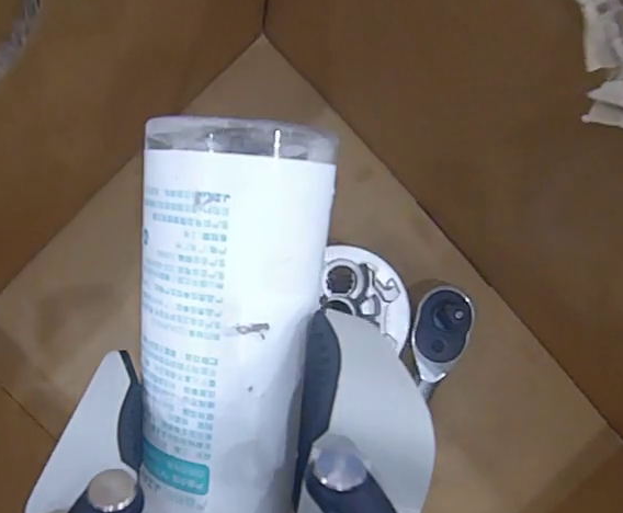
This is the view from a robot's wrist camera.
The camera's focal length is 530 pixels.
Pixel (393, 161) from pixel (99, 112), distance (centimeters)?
Roughly 14.1 centimeters.

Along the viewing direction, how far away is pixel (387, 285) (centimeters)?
About 22.3 centimeters.

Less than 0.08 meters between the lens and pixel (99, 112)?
no

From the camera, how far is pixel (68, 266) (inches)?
It's roughly 10.2 inches from the lens.

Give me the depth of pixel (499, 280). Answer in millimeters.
279 millimeters.

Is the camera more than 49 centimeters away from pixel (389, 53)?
no

